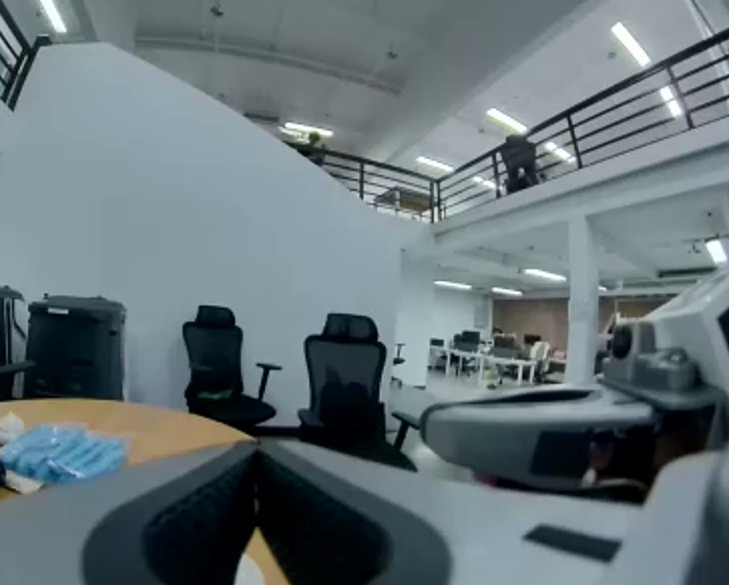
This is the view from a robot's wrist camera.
> Guess how far pixel (79,151) is from the lens. A rough figure will do. Say it as you would aloud.
one hundred sixty-four centimetres
> what depth is pixel (444,276) at
A rough figure will do. Say it as you would aloud.
six hundred seventy-nine centimetres
> For pixel (320,204) and pixel (507,187), which is farther from the camera?
pixel (507,187)
> What's the camera's distance to pixel (258,165)? A rough figure will do. Say it as you would aloud.
two hundred forty-six centimetres
> Estimate depth: pixel (73,187). A rough figure will do. Say it as you would aloud.
one hundred sixty-two centimetres
> If I drew a straight line from pixel (258,165) to pixel (444,276), how long would it be? A rough figure will do. Say it as you would aloud.
five hundred twelve centimetres
> Length of the straight line joining pixel (320,204) and pixel (73,187)? A rough figure will do. Say it as you would aloud.
two hundred twenty centimetres
